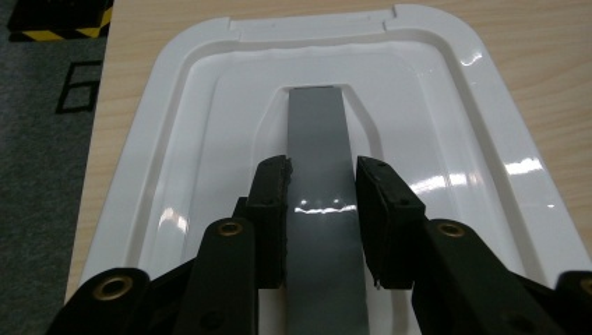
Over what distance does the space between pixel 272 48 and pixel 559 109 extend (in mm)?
182

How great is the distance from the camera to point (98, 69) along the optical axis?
0.98m

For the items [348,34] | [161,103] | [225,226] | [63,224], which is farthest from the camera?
[63,224]

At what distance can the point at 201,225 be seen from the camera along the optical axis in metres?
0.14

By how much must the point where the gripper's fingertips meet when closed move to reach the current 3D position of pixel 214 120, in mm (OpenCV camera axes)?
(-55, -33, 53)

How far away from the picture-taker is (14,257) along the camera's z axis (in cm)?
72.4

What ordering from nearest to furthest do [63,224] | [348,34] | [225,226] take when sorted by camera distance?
1. [225,226]
2. [348,34]
3. [63,224]

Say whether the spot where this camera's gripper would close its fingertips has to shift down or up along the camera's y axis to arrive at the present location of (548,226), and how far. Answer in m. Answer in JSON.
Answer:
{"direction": "down", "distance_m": 0.018}

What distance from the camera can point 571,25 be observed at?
8.66 inches

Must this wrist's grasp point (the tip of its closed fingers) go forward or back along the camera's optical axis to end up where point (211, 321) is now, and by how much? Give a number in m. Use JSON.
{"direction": "back", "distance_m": 0.067}

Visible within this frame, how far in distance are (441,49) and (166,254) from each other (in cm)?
19.4

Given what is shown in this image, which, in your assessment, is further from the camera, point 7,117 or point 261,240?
point 7,117

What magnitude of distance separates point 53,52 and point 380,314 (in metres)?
1.30

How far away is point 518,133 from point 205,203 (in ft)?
0.52

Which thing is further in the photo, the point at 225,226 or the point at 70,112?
the point at 70,112

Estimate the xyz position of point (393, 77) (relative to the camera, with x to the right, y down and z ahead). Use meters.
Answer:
(0.058, -0.054, 0.181)

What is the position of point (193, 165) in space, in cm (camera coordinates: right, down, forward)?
(-5.3, -0.1, 15.6)

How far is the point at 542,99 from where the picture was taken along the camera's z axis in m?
0.19

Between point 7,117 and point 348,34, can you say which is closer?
point 348,34

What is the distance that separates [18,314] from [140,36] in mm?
812

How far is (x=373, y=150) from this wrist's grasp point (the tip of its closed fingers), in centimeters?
5.9

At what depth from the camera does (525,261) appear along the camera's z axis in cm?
12.9

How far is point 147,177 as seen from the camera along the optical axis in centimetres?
14.9

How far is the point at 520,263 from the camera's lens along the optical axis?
0.13 meters

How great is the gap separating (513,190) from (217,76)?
6.57 inches

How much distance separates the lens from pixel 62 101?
0.92 meters

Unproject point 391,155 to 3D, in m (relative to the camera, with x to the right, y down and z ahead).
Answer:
(0.050, -0.006, 0.160)
